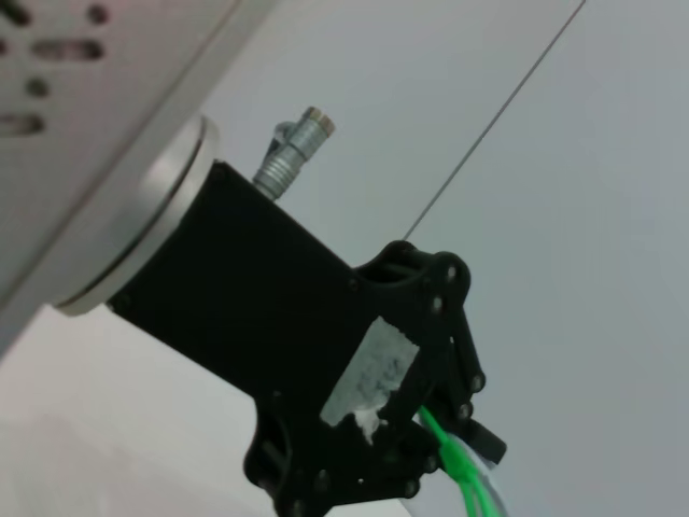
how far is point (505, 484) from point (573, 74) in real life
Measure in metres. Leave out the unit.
0.321
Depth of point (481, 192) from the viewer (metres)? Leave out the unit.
0.545
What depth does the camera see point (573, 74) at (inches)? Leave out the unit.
20.7
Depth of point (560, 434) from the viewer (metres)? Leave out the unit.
0.458
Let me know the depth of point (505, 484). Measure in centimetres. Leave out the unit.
47.2
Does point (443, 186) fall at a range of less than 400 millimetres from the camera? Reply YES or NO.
NO.
